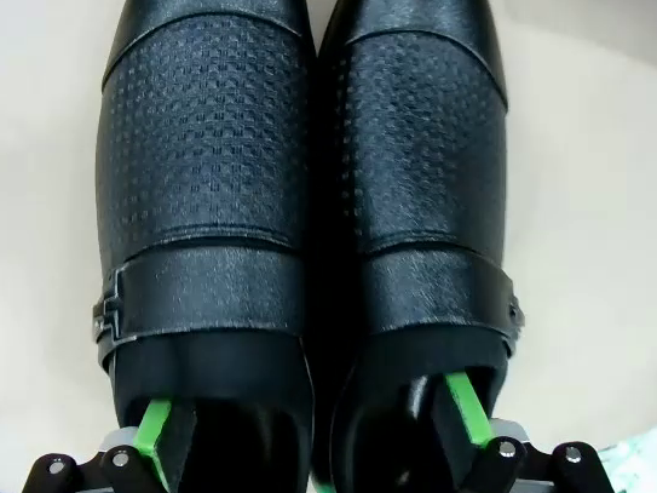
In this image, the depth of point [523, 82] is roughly 0.20 m.
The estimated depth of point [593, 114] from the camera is 0.21 m.
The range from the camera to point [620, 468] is 0.51 m.
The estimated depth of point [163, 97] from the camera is 0.13 m.
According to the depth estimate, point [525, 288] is 0.24 m from the camera.
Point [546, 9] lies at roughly 0.19 m from the camera.
